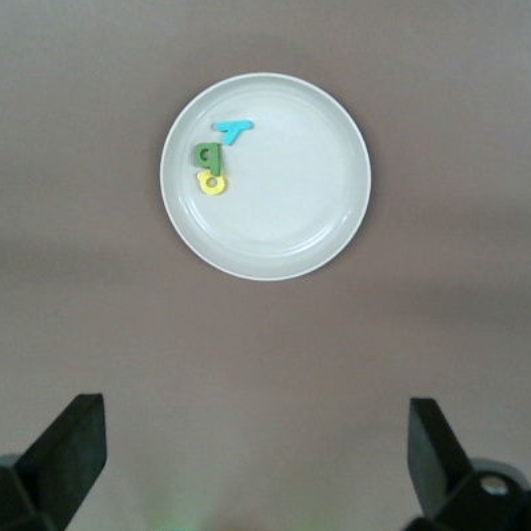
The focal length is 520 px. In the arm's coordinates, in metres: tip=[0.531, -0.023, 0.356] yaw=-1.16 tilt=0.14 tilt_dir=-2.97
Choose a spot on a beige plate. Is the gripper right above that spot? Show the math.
Beige plate: pixel (292, 191)
Where the gripper would land: (291, 192)
Gap right in the image ≈ 0.001 m
Gap up in the image ≈ 0.001 m
Image right, in the arm's axes = (cos(yaw), sin(yaw)) = (cos(-1.16), sin(-1.16)) = (0.399, -0.917)
Image up, in the arm's axes = (-sin(yaw), cos(yaw)) = (0.917, 0.399)
Move = gap right × image right + gap up × image up = 0.001 × (0.399, -0.917) + 0.001 × (0.917, 0.399) = (0.001, -0.001) m
Goal = tip + move = (0.531, -0.023) + (0.001, -0.001) = (0.532, -0.024) m
Distance to move = √(0.001² + (-0.001)²) = 0.001 m
Lined up (within 0.02 m)? 0.001 < 0.02, so yes
